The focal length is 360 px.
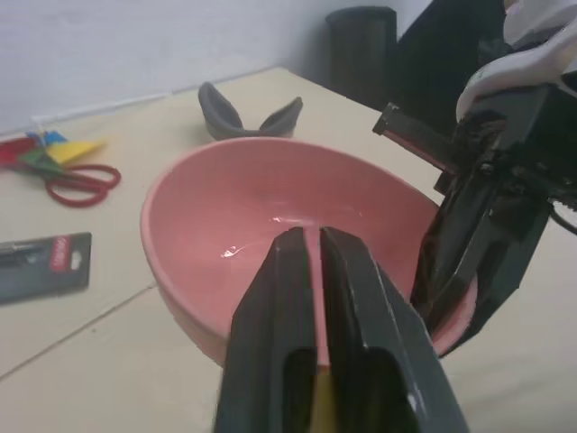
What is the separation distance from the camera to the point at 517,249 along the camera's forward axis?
0.120m

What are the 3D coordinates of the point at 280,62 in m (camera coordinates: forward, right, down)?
(0.846, -0.016, -0.371)

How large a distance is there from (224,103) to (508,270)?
0.539m

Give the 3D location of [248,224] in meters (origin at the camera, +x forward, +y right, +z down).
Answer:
(0.189, -0.021, 0.003)

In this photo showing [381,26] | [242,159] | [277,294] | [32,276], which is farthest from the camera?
[381,26]

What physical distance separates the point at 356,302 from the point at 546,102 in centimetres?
10.6

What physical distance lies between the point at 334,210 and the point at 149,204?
0.108 meters

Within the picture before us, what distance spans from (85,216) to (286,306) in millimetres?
422

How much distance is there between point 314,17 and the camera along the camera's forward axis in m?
0.841

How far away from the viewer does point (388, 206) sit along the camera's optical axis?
19.2 cm

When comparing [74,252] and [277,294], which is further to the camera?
[74,252]

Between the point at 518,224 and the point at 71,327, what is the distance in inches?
13.38

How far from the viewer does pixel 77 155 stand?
49.4 cm

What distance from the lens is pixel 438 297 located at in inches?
4.39

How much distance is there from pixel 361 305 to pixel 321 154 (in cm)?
14.3

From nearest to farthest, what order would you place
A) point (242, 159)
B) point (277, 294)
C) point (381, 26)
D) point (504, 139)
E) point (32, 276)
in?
point (277, 294) → point (504, 139) → point (242, 159) → point (32, 276) → point (381, 26)

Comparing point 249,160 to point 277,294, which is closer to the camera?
point 277,294

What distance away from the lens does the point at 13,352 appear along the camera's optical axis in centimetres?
28.5

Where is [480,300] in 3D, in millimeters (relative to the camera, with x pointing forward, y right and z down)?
(110, 60, 26)

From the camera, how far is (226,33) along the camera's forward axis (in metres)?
0.726

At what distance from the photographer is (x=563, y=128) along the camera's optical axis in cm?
11.6

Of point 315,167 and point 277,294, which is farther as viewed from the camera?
point 315,167

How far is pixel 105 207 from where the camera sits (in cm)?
42.7
